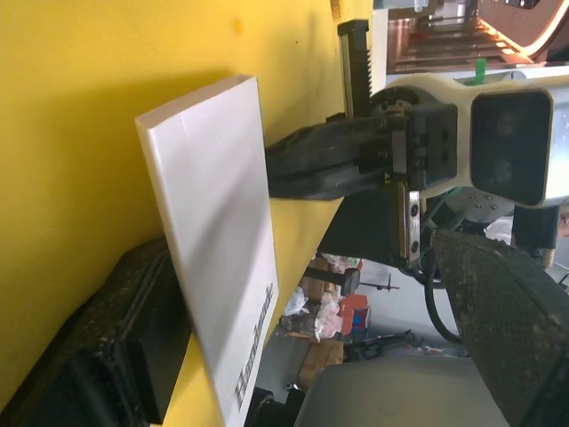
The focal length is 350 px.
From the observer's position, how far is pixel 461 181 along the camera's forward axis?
0.155m

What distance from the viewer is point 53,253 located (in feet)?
0.200

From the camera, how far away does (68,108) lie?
60 millimetres

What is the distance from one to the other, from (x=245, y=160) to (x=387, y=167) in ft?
0.268

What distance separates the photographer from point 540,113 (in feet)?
0.387

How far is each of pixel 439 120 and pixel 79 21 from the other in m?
0.131

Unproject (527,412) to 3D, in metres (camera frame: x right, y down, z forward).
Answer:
(0.045, 0.037, 0.064)

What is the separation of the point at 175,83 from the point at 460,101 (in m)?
0.123

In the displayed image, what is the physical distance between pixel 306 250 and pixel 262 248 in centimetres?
11.2

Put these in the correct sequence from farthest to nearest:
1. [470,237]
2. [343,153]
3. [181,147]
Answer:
[343,153], [470,237], [181,147]

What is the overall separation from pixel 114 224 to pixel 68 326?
0.020 meters

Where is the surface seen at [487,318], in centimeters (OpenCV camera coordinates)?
(4.3, 2.2, 7.4)

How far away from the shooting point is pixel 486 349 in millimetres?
76

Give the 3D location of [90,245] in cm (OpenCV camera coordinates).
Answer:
(-3.7, 0.6, 6.6)

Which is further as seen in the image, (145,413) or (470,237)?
(470,237)

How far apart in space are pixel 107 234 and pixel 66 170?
0.047 ft

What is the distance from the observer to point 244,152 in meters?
0.089

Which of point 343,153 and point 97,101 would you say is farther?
point 343,153

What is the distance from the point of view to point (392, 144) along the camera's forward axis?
0.149m

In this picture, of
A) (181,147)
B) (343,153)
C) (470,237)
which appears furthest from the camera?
(343,153)

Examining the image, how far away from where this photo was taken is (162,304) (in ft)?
0.216

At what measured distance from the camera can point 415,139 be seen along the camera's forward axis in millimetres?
142

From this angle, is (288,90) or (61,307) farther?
(288,90)
